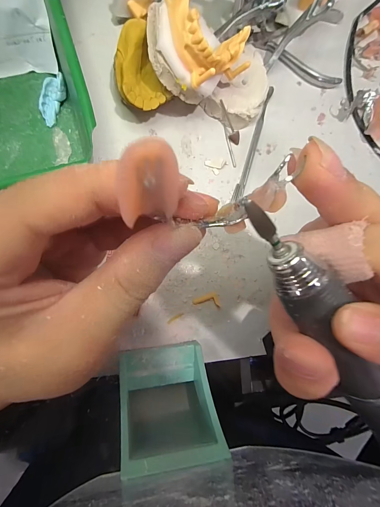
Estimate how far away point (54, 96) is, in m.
0.227
